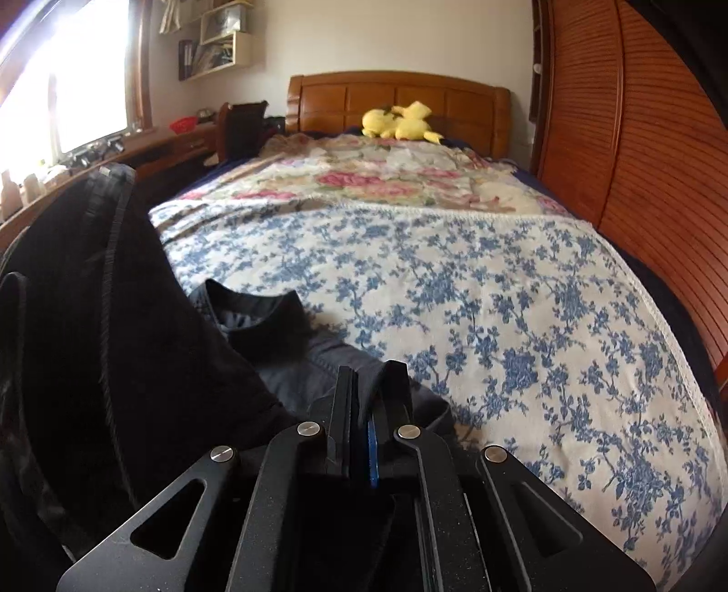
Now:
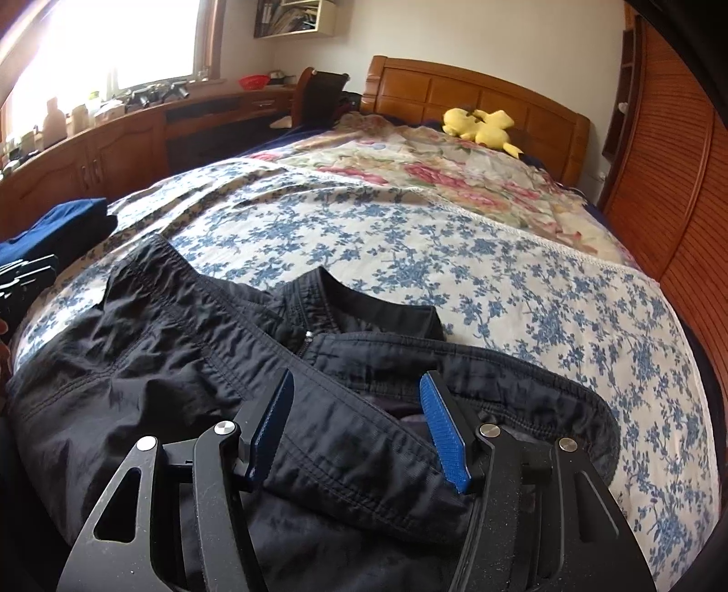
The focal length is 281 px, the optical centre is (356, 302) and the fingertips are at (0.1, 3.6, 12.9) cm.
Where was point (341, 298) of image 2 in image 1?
[225, 300]
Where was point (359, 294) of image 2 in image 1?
[243, 295]
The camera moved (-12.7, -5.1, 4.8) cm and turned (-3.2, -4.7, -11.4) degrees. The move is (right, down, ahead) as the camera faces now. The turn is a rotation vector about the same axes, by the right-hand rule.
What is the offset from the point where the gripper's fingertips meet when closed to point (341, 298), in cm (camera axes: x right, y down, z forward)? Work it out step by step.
In image 1: (225, 300)
Lens distortion: too large to triangulate
Depth by eye ≈ 31.9 cm
Right of the camera = (x - centre x) * depth / focal length = (341 - 356) * 31.9 / 281 = -1.7 cm
Down from the camera = (y - centre y) * depth / focal length = (298 - 302) * 31.9 / 281 = -0.5 cm
From the fingertips = (right, down, depth) - fingertips = (-1.7, -0.5, 31.9) - (0.1, 3.6, 12.9) = (-1.8, -4.1, 19.0) cm
Between the fingers? no
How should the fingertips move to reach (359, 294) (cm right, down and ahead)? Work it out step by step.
In image 1: (243, 295)
Lens distortion: too large to triangulate
Depth by eye ≈ 33.6 cm
Right of the camera = (x - centre x) * depth / focal length = (359 - 356) * 33.6 / 281 = 0.4 cm
Down from the camera = (y - centre y) * depth / focal length = (294 - 302) * 33.6 / 281 = -1.0 cm
From the fingertips = (right, down, depth) - fingertips = (0.4, -1.0, 33.6) - (0.1, 3.6, 12.9) = (0.3, -4.6, 20.7) cm
Between the fingers? no
